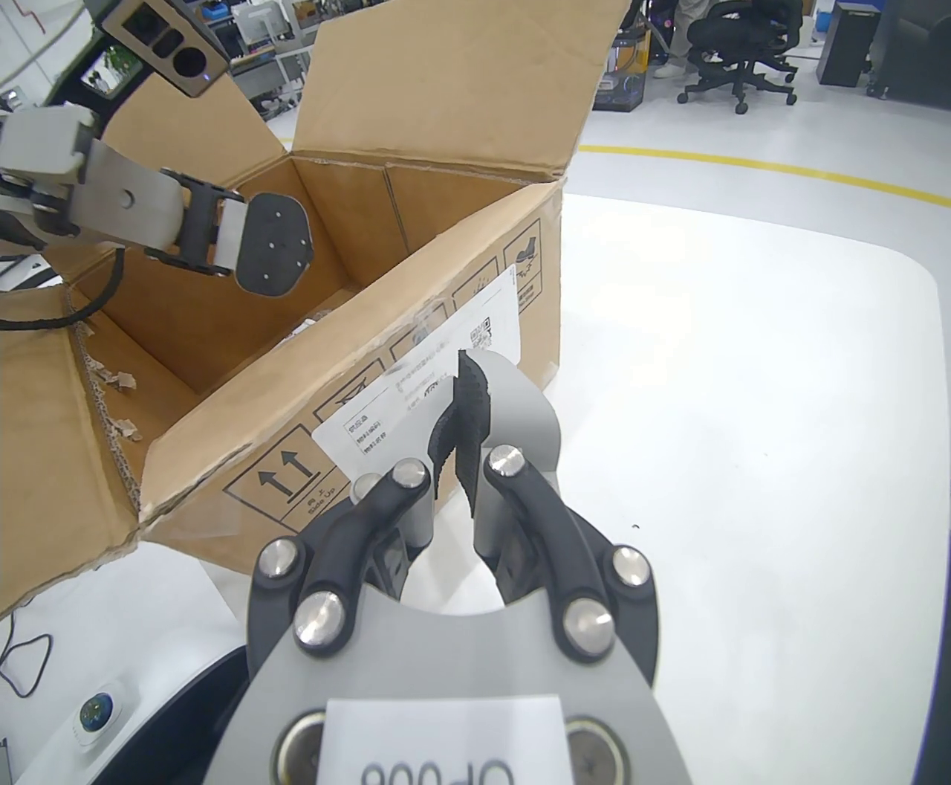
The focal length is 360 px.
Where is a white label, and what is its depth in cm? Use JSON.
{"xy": [416, 357], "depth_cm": 16.0}
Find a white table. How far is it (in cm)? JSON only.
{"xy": [743, 371], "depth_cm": 27.2}
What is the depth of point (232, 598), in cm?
24.0
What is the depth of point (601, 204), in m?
0.46
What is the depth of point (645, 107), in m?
2.23
